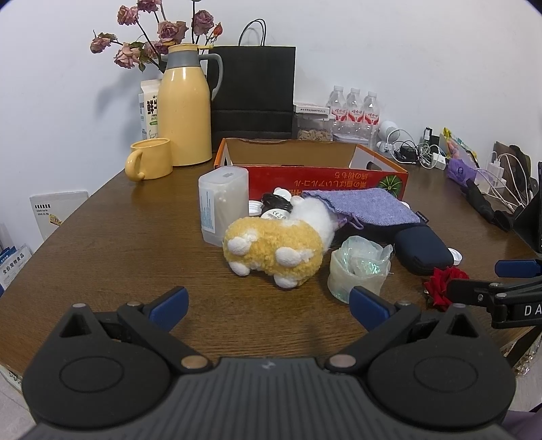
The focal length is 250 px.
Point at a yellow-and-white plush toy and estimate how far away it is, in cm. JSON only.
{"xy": [274, 250], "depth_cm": 22.8}
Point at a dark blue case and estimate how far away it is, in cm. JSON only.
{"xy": [423, 250], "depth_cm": 26.7}
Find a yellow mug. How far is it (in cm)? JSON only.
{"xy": [149, 164], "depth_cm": 49.6}
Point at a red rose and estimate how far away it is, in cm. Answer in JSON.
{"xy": [440, 288], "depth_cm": 21.8}
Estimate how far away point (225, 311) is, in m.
0.22
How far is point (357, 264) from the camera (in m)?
0.21
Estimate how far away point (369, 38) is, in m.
0.65
